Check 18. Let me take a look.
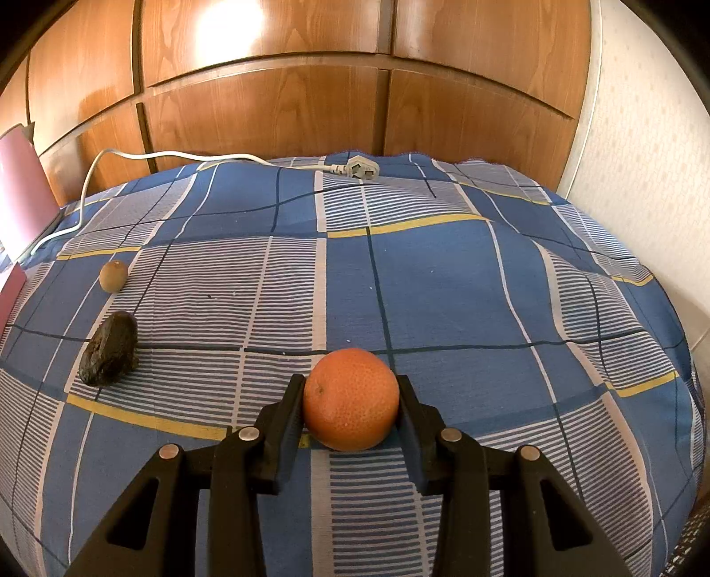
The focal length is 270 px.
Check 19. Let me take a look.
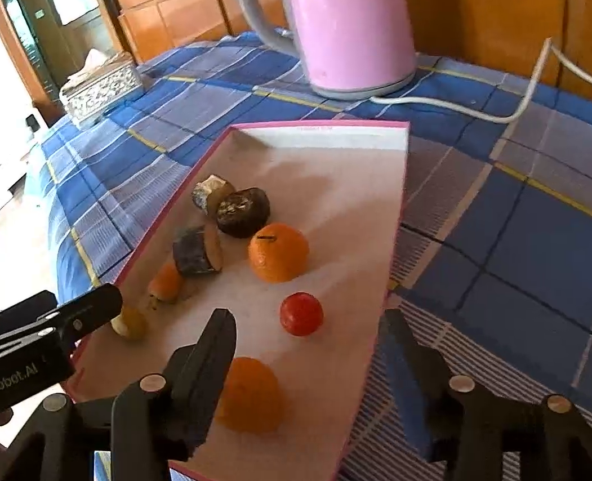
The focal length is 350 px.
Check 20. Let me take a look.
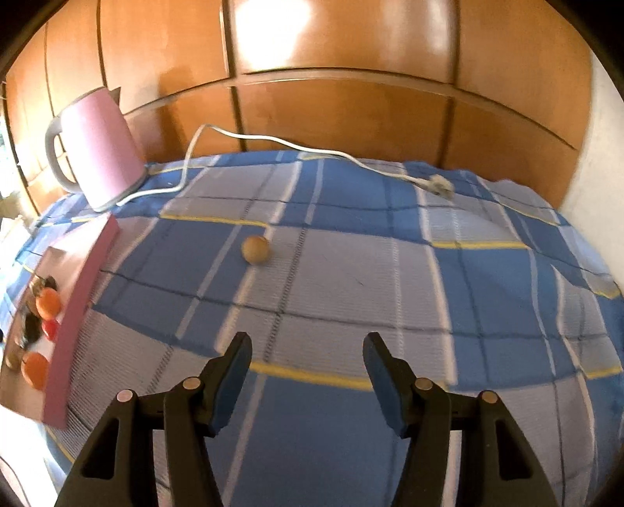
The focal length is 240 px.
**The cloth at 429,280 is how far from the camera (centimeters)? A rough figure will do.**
20

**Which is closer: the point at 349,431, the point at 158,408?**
point at 158,408

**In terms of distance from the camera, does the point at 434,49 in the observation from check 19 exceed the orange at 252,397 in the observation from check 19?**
Yes

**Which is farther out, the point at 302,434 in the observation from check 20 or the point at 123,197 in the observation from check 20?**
point at 123,197 in the observation from check 20

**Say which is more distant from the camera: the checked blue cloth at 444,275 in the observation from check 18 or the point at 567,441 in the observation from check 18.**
checked blue cloth at 444,275 in the observation from check 18

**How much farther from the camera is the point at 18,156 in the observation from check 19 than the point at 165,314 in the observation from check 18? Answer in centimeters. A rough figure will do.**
160

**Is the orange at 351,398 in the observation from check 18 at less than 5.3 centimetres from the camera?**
No

